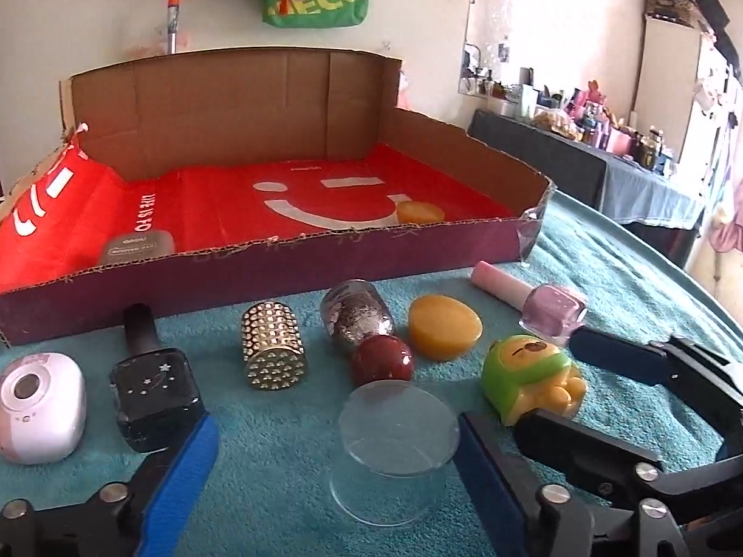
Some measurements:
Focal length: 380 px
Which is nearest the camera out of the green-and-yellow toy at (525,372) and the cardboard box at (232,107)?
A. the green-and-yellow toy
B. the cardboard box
A. the green-and-yellow toy
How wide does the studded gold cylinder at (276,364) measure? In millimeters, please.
23 millimeters
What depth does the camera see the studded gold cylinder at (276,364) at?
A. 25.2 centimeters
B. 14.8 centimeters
B. 14.8 centimeters
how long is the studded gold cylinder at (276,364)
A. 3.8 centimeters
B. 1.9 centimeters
A. 3.8 centimeters
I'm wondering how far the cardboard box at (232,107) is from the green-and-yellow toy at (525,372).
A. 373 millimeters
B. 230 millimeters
A. 373 millimeters
